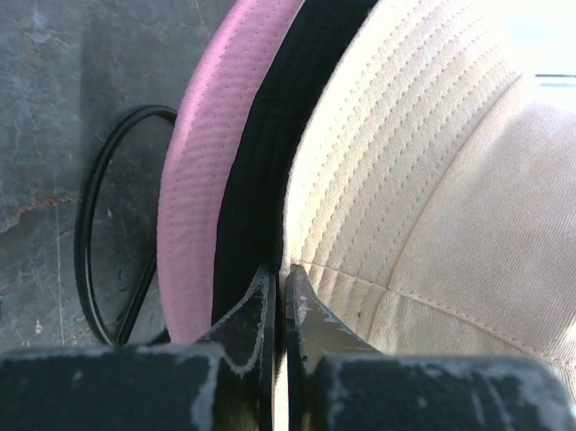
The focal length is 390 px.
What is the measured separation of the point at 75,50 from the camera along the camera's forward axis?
0.152 meters

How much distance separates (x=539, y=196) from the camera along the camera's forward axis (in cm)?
19.2

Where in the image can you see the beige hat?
(412, 177)

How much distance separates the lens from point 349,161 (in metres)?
0.185

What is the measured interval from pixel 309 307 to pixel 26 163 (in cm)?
11.0

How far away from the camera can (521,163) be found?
0.199 meters

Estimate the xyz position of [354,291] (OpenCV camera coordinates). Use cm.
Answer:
(3.3, 3.7, 19.3)

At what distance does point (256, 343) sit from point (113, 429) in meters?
0.048

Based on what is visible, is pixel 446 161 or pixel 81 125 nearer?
pixel 81 125

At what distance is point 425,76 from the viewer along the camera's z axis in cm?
19.1

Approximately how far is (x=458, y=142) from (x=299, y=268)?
12.2 centimetres

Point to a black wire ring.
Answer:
[95,240]

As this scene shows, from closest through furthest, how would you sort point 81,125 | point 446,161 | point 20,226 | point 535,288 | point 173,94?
point 20,226 < point 81,125 < point 535,288 < point 446,161 < point 173,94

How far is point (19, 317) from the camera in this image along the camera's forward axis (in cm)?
13.6

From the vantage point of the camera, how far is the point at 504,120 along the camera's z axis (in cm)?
20.7

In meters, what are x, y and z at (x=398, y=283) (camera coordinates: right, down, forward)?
(0.056, 0.034, 0.197)

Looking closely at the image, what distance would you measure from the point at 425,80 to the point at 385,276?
9.9 centimetres

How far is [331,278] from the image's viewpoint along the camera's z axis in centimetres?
18.9

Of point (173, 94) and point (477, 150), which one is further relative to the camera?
point (173, 94)
